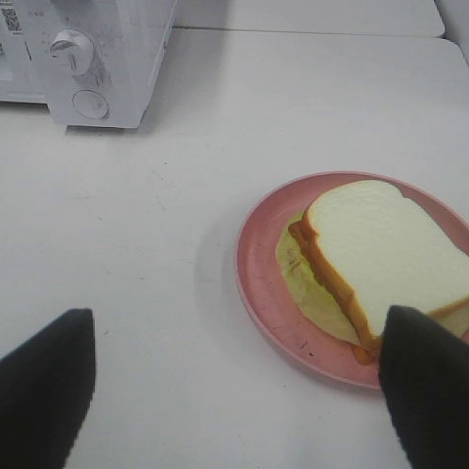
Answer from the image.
Relative to where the hand is now, is the sandwich located at column 385, row 260 left or right?
A) right
B) left
Answer: A
Moving forward 0.3 m along where it's aimed, does the hand stay short of the sandwich located at column 385, row 260?
A) Yes
B) No
Answer: B
Relative to where the hand is now, is the round pink plate located at column 264, row 293 left or right?
A) right
B) left
Answer: A
What is the projected distance from the fingertips to the round pink plate located at column 264, row 293 along the approach direction?
A) 0.745 m
B) 1.274 m
C) 0.255 m
D) 0.436 m
Answer: C
